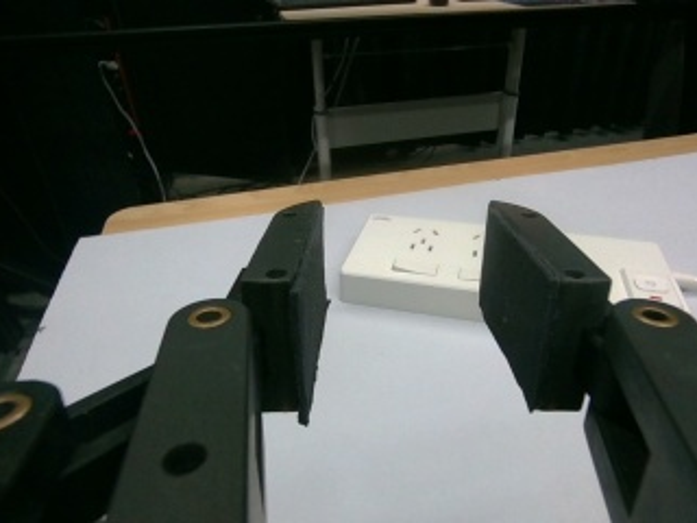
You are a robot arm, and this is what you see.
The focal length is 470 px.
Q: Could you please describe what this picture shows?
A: Two black gripper jaws are held open in front of a white power strip lying on a white-topped table with a wooden edge.
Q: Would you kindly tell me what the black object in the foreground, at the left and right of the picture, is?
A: It is a gripper with two jaws.
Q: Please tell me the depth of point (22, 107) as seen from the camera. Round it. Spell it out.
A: One hundred twenty-three centimetres.
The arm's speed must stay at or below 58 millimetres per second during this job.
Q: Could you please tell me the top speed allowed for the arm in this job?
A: The top speed allowed is 58 millimetres per second.
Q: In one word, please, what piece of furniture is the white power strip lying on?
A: Table
